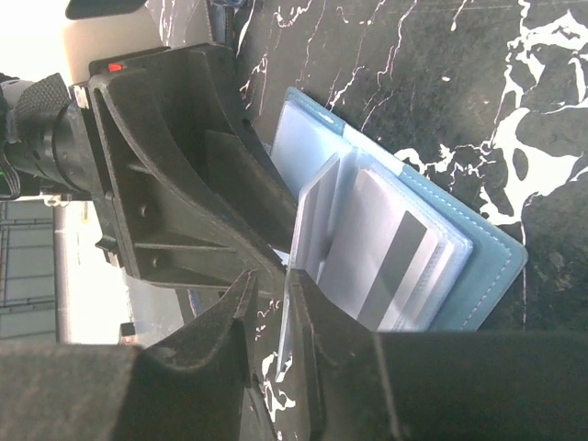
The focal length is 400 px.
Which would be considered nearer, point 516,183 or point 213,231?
point 516,183

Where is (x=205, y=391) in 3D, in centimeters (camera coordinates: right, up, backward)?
(-1.1, -2.0, -4.7)

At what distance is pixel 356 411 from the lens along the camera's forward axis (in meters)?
0.04

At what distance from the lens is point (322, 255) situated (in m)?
0.20

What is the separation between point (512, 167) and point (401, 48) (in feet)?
0.23

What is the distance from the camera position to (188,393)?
0.152 ft

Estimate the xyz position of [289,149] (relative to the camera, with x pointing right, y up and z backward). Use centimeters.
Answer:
(-0.3, 4.0, -22.6)

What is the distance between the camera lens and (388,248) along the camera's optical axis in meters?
0.17

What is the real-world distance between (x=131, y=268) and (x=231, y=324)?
0.402ft

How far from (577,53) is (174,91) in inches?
6.28

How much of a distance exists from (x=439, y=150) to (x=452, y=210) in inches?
0.92

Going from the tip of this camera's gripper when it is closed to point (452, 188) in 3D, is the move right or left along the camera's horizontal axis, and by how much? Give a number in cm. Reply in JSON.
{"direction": "right", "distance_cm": 6.5}

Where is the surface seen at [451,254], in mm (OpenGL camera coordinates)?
(55, -12, -141)

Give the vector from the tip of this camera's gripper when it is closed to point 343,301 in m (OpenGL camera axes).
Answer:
(0.031, -0.018, -0.039)

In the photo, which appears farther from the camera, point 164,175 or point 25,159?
point 25,159

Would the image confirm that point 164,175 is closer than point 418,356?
No

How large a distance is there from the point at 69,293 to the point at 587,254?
2.69 m

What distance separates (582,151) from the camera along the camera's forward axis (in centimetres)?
11.1

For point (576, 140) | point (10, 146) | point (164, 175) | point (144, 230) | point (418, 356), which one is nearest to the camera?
point (418, 356)

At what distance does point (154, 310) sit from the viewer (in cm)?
63.1

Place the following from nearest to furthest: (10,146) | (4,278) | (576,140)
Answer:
1. (576,140)
2. (10,146)
3. (4,278)

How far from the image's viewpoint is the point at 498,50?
130 millimetres

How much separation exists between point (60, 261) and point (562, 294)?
2.83m

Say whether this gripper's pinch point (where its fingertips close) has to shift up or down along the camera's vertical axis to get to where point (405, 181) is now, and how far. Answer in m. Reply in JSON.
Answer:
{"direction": "up", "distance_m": 0.037}

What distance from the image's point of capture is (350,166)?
186 millimetres

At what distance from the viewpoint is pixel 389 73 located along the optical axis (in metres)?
0.17

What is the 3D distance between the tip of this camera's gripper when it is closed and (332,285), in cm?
5.4
